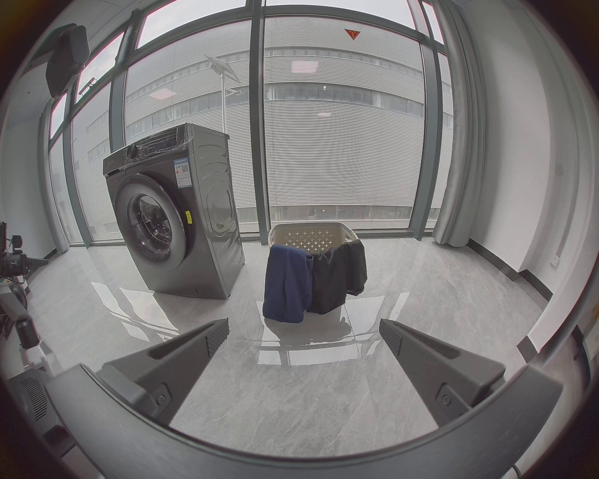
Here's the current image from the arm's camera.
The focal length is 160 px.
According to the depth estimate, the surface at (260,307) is seventy-five centimetres from the camera.
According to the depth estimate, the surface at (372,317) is sixty-eight centimetres from the camera.
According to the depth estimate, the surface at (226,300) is seventy-eight centimetres from the camera.
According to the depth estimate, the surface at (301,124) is one hundred seven centimetres from the camera.
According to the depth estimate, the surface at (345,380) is forty-four centimetres from the camera.
